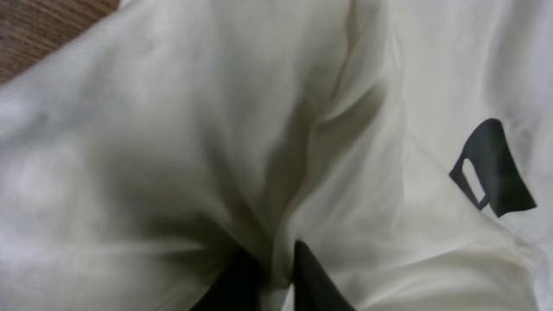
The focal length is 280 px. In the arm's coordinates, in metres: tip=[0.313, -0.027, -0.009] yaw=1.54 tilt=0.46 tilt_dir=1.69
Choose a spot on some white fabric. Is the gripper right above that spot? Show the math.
White fabric: at (206, 135)
Spot straight below the gripper: (274, 255)
Error right in the picture ≈ -0.017 m
Error up in the picture ≈ 0.043 m
Picture right, in the arm's axes = (cos(yaw), sin(yaw)) = (cos(1.54), sin(1.54)) = (0.031, 1.000)
Picture up, in the arm's axes = (-sin(yaw), cos(yaw)) = (-1.000, 0.031)
Move = error right × picture right + error up × picture up = -0.017 × (0.031, 1.000) + 0.043 × (-1.000, 0.031) = (-0.044, -0.016) m
New position = tip + move = (0.313, -0.027) + (-0.044, -0.016) = (0.269, -0.043) m
Length of the move = √((-0.044)² + (-0.016)²) = 0.047 m
Lined up (within 0.02 m)? 0.047 ≥ 0.02, so no
